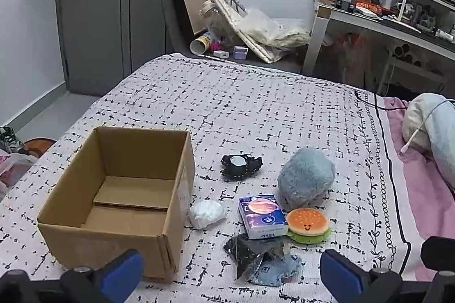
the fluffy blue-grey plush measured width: 3.2 inches.
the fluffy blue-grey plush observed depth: 15.3 inches.
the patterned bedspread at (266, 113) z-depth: 25.6 inches.
